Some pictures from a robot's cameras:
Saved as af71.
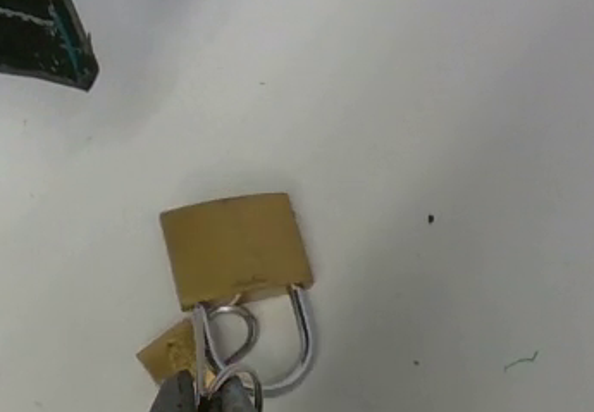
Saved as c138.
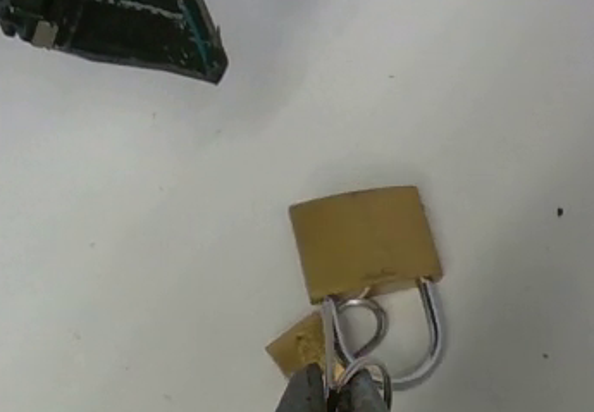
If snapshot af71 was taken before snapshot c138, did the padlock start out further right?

no

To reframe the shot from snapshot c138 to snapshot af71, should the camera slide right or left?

right

